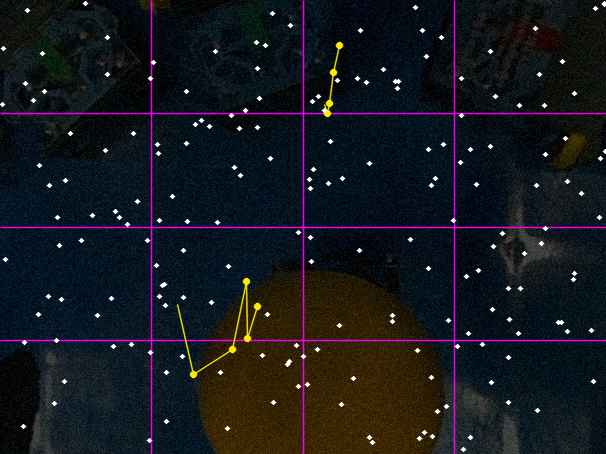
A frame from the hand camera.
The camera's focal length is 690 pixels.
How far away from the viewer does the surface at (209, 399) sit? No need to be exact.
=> 4 inches
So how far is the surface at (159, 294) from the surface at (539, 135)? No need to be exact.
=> 4 inches
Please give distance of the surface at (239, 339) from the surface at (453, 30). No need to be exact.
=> 3 inches
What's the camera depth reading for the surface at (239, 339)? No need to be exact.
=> 4 inches
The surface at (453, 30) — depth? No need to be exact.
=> 6 inches
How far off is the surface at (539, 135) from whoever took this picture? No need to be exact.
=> 6 inches
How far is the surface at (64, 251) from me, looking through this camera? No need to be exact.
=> 7 inches
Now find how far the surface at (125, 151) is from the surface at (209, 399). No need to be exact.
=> 4 inches
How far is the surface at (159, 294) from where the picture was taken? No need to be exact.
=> 7 inches
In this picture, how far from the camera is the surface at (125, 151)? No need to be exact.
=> 7 inches
